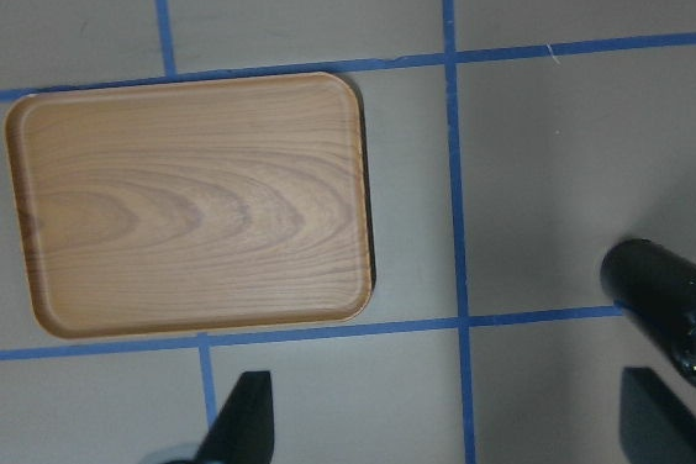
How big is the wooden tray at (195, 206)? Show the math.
True span ≈ 31.3 cm
Edge pixels: (20, 219), (365, 193)
Span in the image = √((365 − 20)² + (219 − 193)²) = 346 px
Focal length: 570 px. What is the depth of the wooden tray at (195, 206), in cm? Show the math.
Distance = focal length × true span ÷ span in the image = 570 × 31.3 ÷ 346 = 51.6 cm
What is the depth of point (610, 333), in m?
0.53
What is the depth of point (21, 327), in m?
0.53
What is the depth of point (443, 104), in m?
0.50
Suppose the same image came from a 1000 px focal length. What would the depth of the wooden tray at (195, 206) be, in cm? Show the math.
Distance = focal length × true span ÷ span in the image = 1000 × 31.3 ÷ 346 = 90.5 cm
